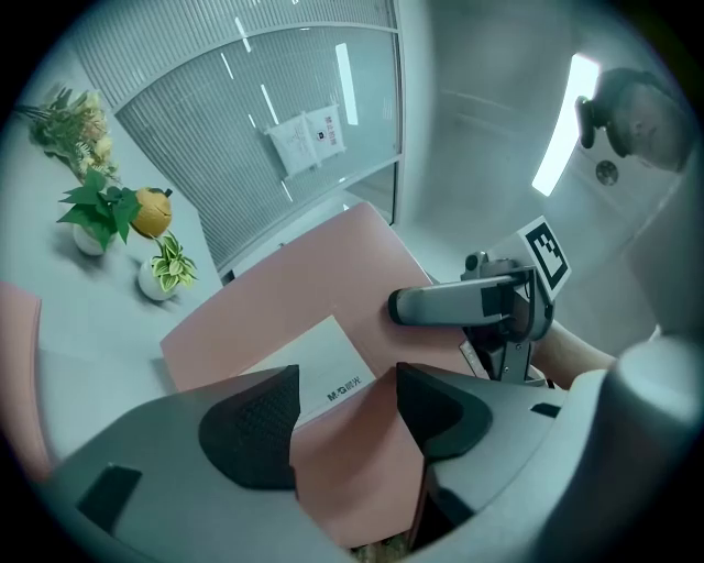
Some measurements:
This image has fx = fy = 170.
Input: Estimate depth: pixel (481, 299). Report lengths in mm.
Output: 110
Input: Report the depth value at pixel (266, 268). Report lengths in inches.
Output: 5.1
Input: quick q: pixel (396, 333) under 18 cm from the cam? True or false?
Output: True.
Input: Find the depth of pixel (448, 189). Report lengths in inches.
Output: 77.1
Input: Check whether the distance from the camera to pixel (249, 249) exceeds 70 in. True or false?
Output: False.
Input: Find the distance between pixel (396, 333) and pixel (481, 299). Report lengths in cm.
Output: 7.3
